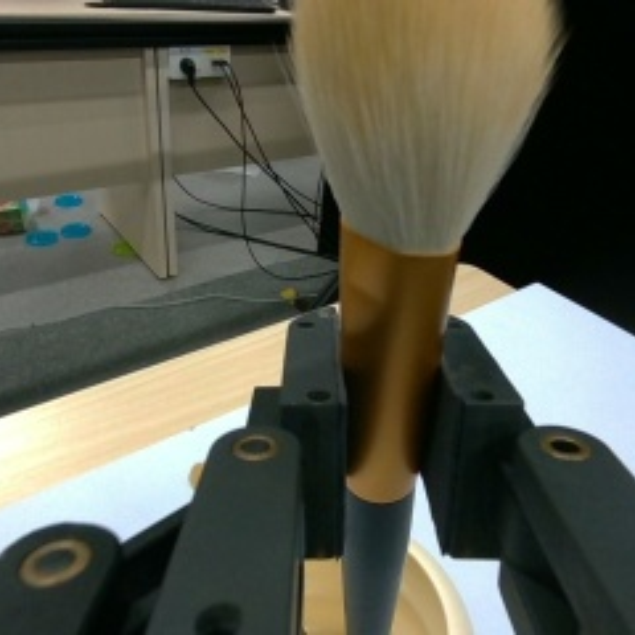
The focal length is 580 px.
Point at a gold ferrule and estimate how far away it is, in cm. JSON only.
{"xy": [395, 284], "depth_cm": 7.9}
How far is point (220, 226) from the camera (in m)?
2.046
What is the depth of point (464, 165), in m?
0.070
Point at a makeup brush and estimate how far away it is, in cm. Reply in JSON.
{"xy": [424, 72], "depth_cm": 6.3}
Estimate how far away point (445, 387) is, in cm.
8.4
